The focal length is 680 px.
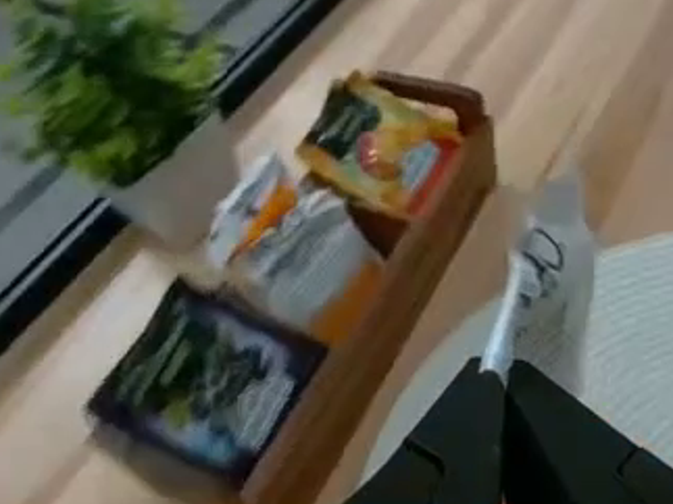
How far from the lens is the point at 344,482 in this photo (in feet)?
1.01

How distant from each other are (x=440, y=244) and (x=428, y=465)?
0.971 ft

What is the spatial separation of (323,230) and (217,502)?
0.13 metres

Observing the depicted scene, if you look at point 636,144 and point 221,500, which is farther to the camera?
point 636,144

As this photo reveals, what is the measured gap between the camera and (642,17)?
485 millimetres

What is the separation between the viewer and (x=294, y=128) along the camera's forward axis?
1.611ft

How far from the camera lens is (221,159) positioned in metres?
0.42

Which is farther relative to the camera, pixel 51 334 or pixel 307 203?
pixel 51 334

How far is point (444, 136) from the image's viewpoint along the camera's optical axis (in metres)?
0.38

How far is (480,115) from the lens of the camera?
37.5 cm

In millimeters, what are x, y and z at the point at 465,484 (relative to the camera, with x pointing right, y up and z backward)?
(12, -22, -63)

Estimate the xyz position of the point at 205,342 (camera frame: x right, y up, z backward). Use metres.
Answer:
(-0.053, -0.038, -0.294)

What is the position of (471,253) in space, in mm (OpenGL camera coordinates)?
(78, -1, -380)

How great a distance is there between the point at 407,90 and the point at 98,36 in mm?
158

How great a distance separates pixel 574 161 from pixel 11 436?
1.156 feet

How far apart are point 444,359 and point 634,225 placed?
137 millimetres

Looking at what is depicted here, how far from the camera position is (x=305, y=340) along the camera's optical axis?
30.8 centimetres

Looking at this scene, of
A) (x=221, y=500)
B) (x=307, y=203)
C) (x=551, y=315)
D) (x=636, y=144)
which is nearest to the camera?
(x=551, y=315)

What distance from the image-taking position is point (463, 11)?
0.54 meters

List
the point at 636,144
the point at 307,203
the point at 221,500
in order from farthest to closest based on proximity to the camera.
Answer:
the point at 636,144 > the point at 307,203 > the point at 221,500

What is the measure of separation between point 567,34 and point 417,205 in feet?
0.78

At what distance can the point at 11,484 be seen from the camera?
1.174 ft

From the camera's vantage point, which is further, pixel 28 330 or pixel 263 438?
pixel 28 330
